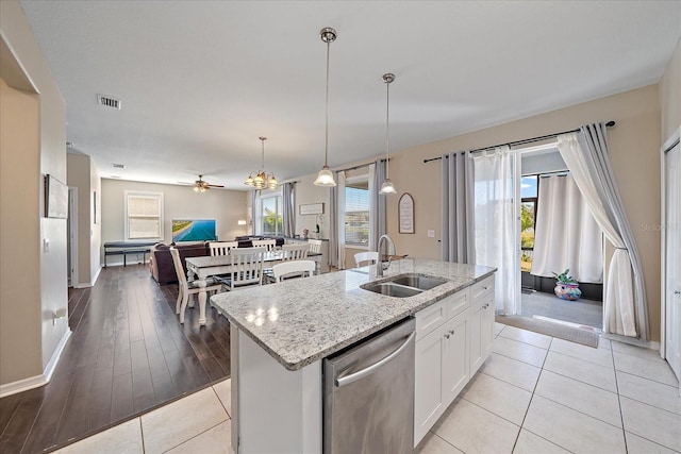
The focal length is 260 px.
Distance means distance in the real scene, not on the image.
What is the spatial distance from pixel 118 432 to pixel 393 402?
1752 millimetres

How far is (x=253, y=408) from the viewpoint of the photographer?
3.90 feet

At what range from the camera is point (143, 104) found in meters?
2.95

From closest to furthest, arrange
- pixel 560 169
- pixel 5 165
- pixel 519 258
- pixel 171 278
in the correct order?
1. pixel 5 165
2. pixel 519 258
3. pixel 560 169
4. pixel 171 278

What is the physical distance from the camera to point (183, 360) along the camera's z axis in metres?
2.42

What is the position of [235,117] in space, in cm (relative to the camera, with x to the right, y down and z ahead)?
(-133, -139, 329)

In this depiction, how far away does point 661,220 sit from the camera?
2451 millimetres

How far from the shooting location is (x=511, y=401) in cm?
189

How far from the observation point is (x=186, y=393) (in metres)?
1.97

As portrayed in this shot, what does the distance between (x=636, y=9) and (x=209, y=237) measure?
34.1 feet

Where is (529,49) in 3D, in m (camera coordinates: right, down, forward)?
(1.50, -1.41, 2.05)

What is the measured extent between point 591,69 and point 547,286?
3681mm

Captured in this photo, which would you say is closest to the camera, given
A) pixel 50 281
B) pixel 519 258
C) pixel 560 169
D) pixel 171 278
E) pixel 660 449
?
pixel 660 449

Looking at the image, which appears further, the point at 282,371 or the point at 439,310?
the point at 439,310

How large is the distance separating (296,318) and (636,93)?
3.92 metres

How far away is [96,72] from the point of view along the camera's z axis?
234cm

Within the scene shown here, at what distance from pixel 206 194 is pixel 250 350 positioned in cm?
959

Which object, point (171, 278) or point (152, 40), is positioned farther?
point (171, 278)

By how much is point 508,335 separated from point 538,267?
2517 mm

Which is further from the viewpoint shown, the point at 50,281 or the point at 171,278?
the point at 171,278

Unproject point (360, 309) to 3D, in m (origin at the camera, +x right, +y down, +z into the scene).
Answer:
(0.10, 0.42, 1.32)

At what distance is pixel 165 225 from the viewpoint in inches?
340

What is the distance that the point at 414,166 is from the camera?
178 inches
